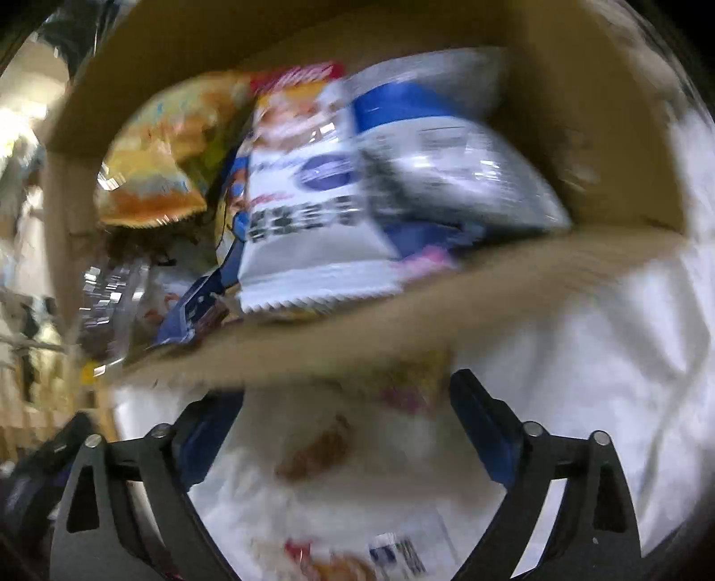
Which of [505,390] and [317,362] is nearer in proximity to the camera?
[317,362]

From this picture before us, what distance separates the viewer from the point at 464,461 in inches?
4.23

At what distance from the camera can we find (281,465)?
14.3cm

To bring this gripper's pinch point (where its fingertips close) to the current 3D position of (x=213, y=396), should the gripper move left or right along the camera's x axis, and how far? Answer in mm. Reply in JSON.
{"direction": "left", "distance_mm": 48}

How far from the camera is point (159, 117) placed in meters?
0.09

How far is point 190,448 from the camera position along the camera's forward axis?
0.06m

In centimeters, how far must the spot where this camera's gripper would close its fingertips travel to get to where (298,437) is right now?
5.3

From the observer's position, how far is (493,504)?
9.5cm

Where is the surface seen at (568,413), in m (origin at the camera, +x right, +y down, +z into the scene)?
(0.105, 0.055, 0.090)

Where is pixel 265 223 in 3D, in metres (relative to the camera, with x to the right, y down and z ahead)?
(-0.024, -0.021, 0.076)

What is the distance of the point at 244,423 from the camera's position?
156 mm

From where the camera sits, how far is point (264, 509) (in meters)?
0.14

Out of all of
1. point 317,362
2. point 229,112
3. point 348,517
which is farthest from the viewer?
point 348,517

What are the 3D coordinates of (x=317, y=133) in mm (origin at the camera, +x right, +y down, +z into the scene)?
(-9, -52, 76)

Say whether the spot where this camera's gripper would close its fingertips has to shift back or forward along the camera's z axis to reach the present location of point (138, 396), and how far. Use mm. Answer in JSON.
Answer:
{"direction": "forward", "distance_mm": 80}

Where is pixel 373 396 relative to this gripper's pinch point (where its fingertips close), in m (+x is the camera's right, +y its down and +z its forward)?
(0.012, 0.012, 0.001)

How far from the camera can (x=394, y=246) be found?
0.255ft

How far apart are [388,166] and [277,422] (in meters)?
0.14

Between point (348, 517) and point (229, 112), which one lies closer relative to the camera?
point (229, 112)

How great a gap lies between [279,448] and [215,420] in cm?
8.4

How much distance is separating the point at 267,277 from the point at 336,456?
10.9 cm

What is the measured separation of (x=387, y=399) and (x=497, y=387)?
54 mm

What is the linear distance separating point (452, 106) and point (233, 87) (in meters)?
0.10

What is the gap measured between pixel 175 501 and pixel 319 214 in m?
0.08

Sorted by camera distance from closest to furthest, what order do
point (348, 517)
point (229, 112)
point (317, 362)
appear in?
point (317, 362) → point (229, 112) → point (348, 517)

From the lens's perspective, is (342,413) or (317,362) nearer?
(317,362)

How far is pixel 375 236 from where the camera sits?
0.07 meters
